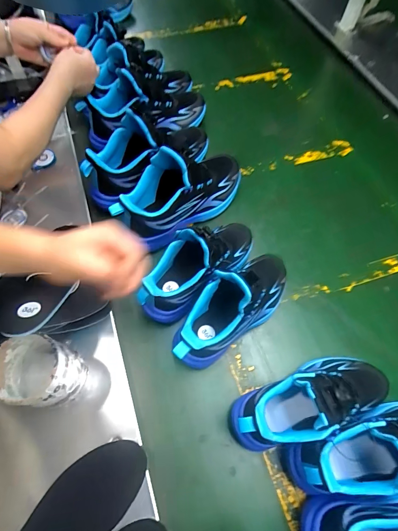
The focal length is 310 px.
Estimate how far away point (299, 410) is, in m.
0.37
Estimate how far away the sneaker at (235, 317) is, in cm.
46.7
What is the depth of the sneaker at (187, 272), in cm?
48.9
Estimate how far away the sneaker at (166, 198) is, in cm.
55.8
